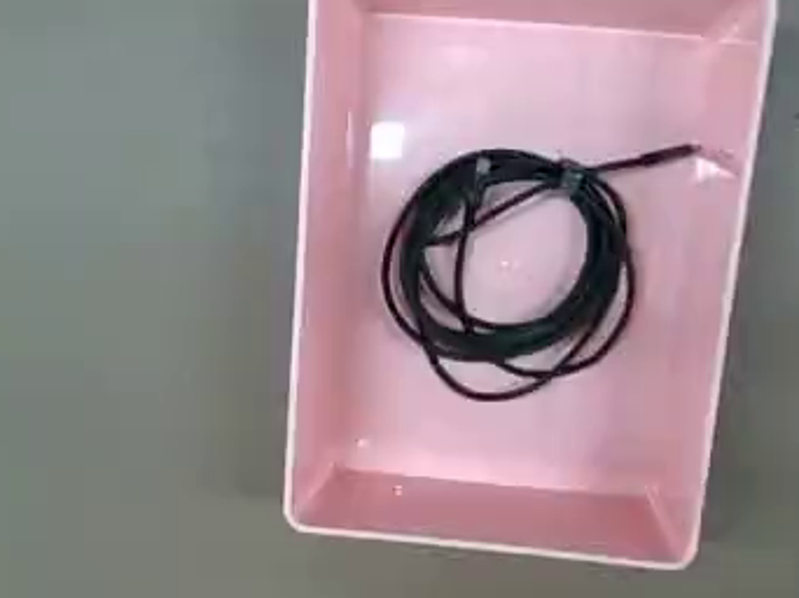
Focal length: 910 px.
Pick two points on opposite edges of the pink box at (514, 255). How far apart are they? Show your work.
Actual size ≈ 24.3 cm
Edges: (299, 236), (734, 276)
Apparent size = sqrt((734 - 299)^2 + (276 - 236)^2) = 437 px
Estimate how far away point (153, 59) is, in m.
0.583
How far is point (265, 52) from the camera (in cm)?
57.7
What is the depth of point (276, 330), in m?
0.615
